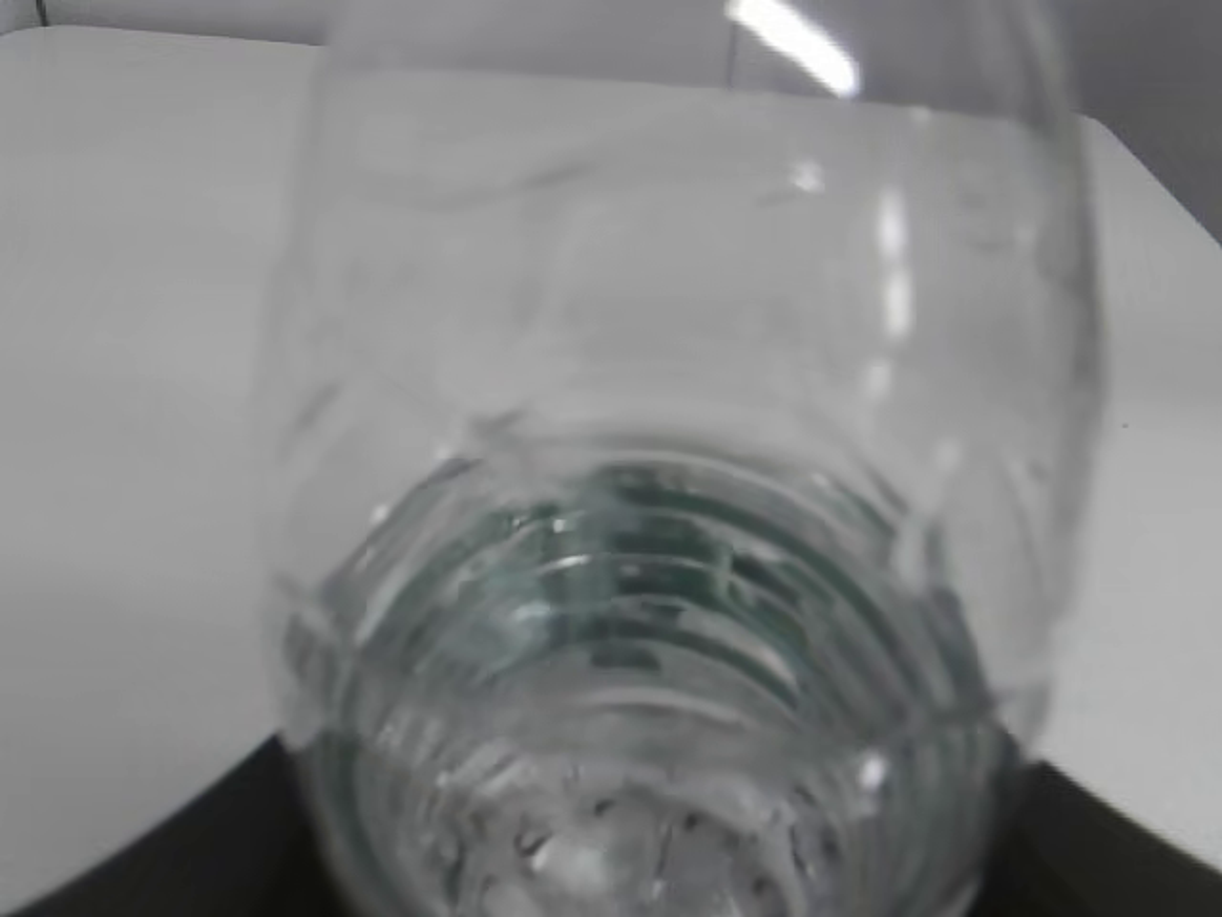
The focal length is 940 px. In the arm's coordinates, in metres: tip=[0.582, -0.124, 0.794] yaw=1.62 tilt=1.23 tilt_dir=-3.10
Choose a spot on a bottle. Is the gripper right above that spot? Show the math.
Bottle: pixel (671, 535)
Where the gripper would land: (619, 900)
Error right in the image ≈ 0.010 m
Error up in the image ≈ 0.068 m
Image right, in the arm's axes = (cos(yaw), sin(yaw)) = (cos(1.62), sin(1.62)) = (-0.049, 0.999)
Image up, in the arm's axes = (-sin(yaw), cos(yaw)) = (-0.999, -0.049)
Move = error right × image right + error up × image up = 0.010 × (-0.049, 0.999) + 0.068 × (-0.999, -0.049) = (-0.068, 0.007) m
Target = tip + move = (0.582, -0.124) + (-0.068, 0.007) = (0.514, -0.117) m
Length of the move = √((-0.068)² + 0.007²) = 0.068 m
Lined up (within 0.02 m)? 0.068 ≥ 0.02, so no
